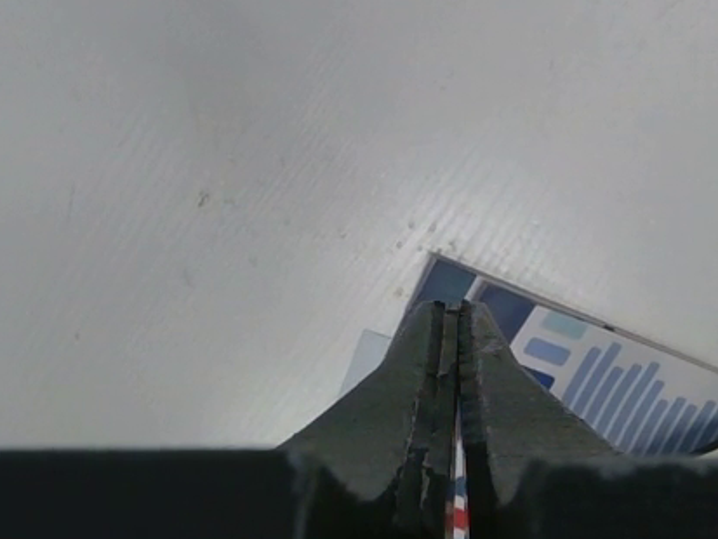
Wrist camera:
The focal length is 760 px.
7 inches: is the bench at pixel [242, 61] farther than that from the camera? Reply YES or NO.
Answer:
YES.
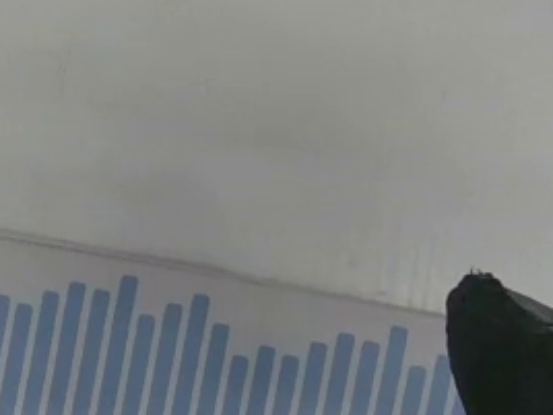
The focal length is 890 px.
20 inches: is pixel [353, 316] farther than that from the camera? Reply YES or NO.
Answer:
NO.
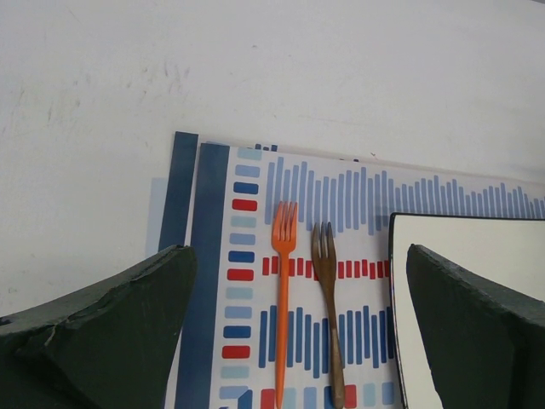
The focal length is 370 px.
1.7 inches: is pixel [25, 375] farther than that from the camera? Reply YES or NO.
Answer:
YES.
